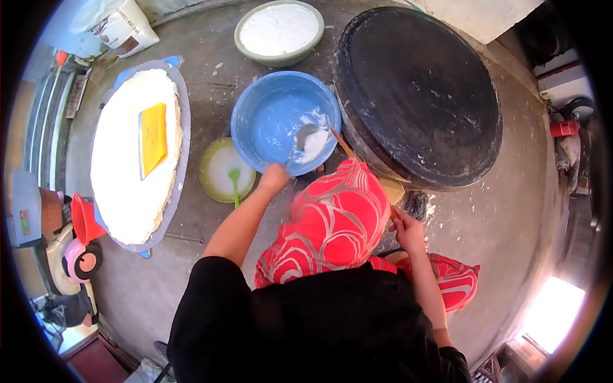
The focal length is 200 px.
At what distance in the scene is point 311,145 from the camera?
68.0 cm

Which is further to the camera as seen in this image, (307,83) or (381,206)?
(307,83)

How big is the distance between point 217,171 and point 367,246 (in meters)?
0.598

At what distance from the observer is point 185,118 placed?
38.2 centimetres

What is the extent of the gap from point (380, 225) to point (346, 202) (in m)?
0.065

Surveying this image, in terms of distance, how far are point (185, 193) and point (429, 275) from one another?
907 millimetres

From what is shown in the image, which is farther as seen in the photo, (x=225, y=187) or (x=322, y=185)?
(x=225, y=187)

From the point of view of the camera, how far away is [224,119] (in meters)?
0.715

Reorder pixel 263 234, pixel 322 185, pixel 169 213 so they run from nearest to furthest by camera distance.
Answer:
1. pixel 322 185
2. pixel 169 213
3. pixel 263 234

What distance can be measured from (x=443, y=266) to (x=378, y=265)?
0.193 meters

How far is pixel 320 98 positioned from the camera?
2.090ft

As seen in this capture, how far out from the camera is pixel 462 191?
0.711 m

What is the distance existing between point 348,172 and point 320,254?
0.140m

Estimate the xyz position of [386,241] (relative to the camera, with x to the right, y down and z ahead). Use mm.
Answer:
(324, 239, 712)

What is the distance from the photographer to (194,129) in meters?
0.708

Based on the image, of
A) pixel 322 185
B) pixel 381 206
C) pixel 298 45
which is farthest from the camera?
pixel 298 45

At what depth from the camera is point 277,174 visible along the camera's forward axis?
18.43 inches

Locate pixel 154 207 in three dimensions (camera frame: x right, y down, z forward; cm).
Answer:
(-36.2, 6.2, 36.5)

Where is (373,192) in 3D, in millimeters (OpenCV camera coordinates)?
(98, 17, 272)

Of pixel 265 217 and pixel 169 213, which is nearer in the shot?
pixel 169 213

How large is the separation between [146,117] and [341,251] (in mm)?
557

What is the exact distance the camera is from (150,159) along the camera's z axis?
361mm

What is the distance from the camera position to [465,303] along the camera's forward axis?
0.926 feet
